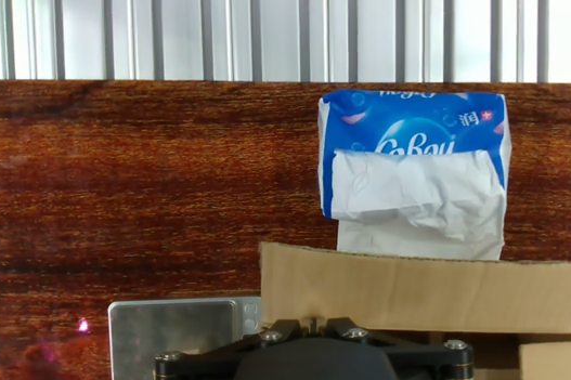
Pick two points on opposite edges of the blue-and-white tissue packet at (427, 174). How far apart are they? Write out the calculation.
Physical size ≈ 14.4 cm
Edge pixels: (319, 172), (508, 177)
Apparent size = √((508 - 319)² + (177 - 172)²) = 189 px
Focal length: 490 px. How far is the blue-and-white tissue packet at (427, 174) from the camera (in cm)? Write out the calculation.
Depth = focal length · physical size / apparent size = 490 · 14.4 / 189 = 37.3 cm
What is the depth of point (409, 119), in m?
0.37
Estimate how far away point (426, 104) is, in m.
0.37
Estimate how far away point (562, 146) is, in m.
0.42
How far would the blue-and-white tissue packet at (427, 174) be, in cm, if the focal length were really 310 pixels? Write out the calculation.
Depth = focal length · physical size / apparent size = 310 · 14.4 / 189 = 23.6 cm
